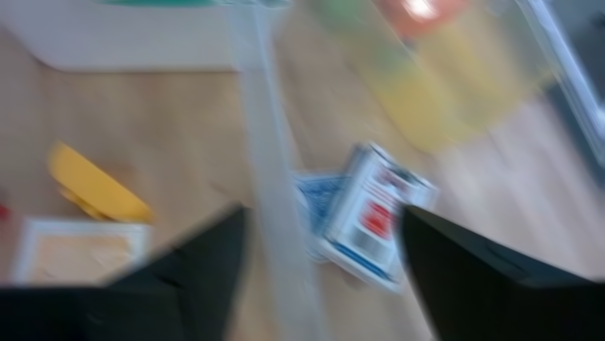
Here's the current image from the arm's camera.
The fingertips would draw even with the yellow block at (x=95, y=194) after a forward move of 0.073 m.
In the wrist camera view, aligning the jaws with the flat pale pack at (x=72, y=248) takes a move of 0.148 m left and 0.053 m down.
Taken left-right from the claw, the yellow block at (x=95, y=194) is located 0.136 m left.
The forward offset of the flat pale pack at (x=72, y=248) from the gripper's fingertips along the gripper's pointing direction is 0.059 m.
